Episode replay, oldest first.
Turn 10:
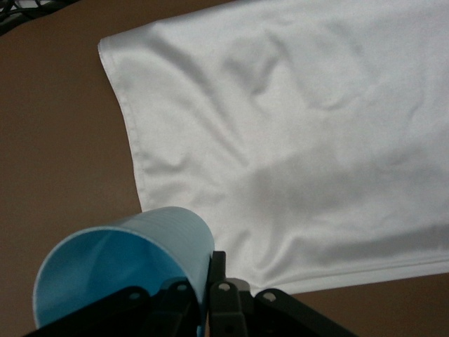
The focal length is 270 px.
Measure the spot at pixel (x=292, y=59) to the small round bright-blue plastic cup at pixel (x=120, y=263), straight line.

About 11 inches.

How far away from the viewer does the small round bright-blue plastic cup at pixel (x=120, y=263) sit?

About 7 inches.

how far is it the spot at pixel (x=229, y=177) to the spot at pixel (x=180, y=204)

About 3 inches.

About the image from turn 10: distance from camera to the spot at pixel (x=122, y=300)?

About 4 inches.

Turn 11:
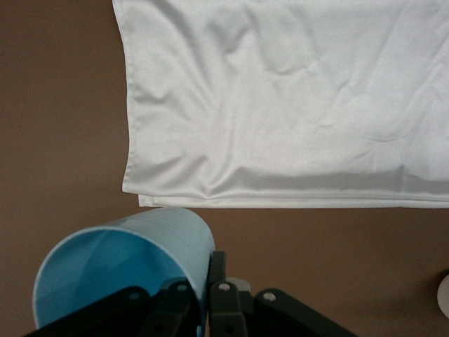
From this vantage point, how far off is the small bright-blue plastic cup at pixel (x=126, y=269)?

About 7 inches.

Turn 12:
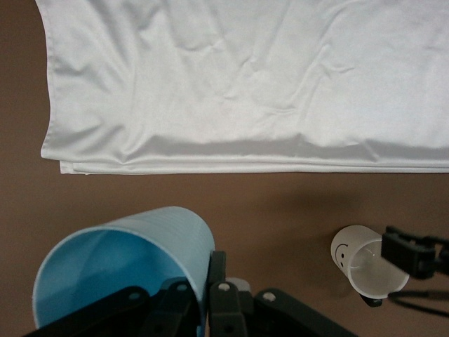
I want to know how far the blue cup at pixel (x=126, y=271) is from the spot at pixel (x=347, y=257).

About 14 inches.

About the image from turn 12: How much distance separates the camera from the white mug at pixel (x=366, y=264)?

About 19 inches.

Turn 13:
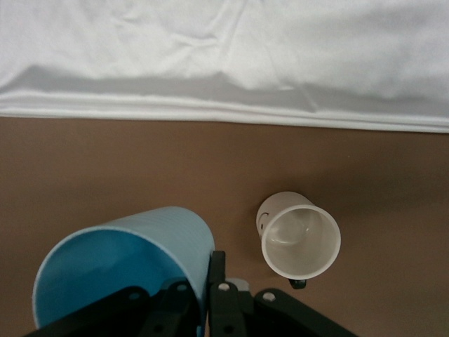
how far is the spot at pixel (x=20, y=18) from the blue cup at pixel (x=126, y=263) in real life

About 14 inches.

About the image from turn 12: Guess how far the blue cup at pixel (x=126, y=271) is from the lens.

About 7 inches.

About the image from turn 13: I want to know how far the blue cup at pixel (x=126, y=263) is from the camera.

About 7 inches.

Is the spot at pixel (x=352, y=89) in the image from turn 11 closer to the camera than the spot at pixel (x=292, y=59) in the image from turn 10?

No.

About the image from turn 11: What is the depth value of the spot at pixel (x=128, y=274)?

About 7 inches.

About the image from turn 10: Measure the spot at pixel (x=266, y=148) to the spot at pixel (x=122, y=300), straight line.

About 10 inches.

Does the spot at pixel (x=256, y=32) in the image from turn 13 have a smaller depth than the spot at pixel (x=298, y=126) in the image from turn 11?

Yes.

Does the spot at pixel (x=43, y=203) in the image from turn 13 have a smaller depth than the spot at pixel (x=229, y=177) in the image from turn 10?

No.

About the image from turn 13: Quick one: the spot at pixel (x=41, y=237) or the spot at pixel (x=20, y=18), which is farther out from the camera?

The spot at pixel (x=41, y=237).

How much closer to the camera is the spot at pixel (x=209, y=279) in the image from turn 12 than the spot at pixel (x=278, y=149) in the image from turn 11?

12 inches.

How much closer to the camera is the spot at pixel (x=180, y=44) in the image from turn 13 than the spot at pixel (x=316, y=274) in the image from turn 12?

5 inches.

